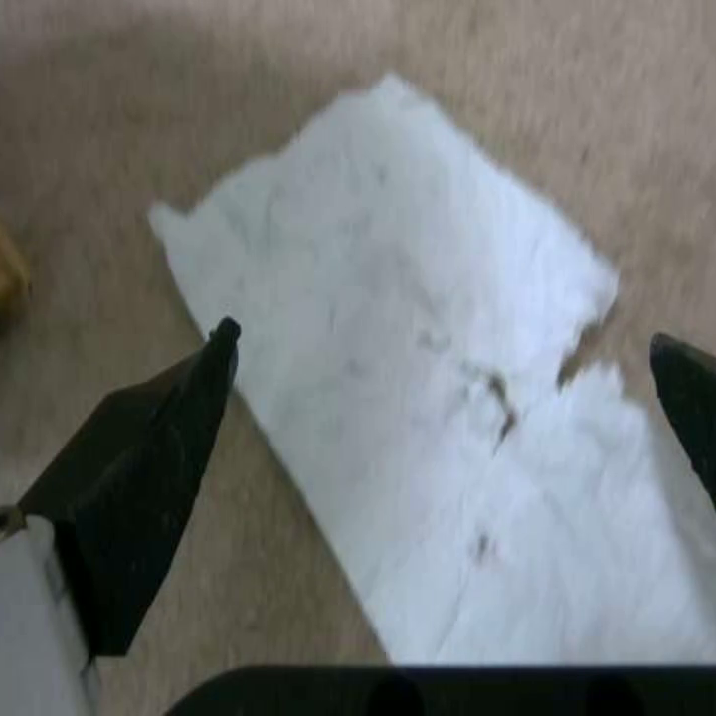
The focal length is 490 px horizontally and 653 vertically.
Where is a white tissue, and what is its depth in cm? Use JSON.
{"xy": [391, 274], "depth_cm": 18.7}
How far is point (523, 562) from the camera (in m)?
0.150
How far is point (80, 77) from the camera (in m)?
0.249
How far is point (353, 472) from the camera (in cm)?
16.1
